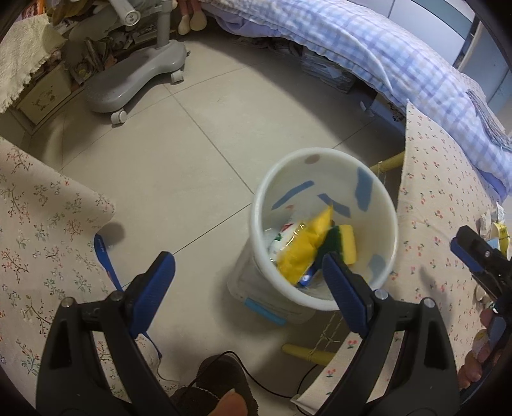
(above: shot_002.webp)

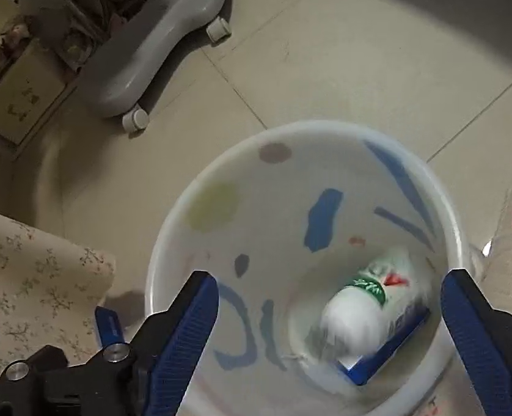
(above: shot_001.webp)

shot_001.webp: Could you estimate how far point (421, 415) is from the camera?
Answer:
5.0 inches or so.
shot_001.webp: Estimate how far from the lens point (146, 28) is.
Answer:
38.5 inches.
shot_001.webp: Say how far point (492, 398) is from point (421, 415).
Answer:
Roughly 3.0 inches in a straight line.
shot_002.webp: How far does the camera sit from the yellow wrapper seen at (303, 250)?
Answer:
That's 10.2 inches.
